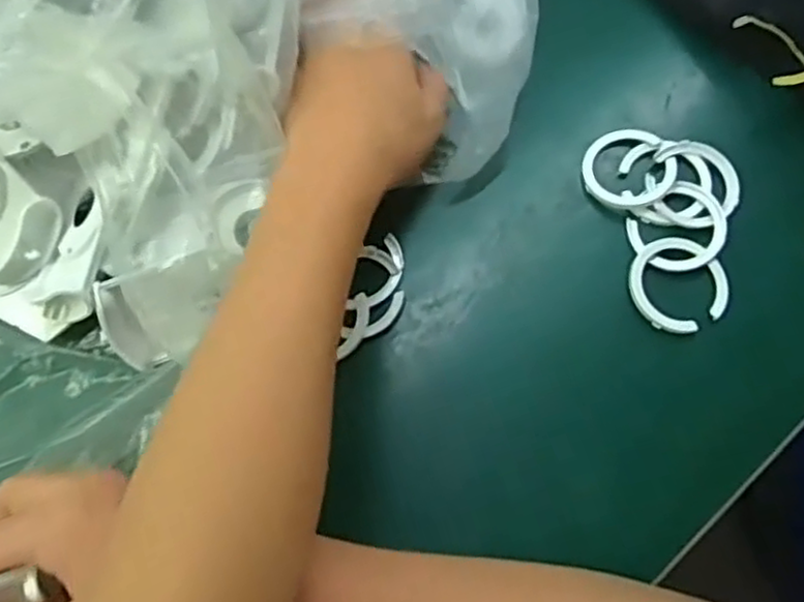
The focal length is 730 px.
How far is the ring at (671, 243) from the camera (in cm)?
40.1
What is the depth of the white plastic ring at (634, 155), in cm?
41.5
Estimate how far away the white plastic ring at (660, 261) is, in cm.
39.0
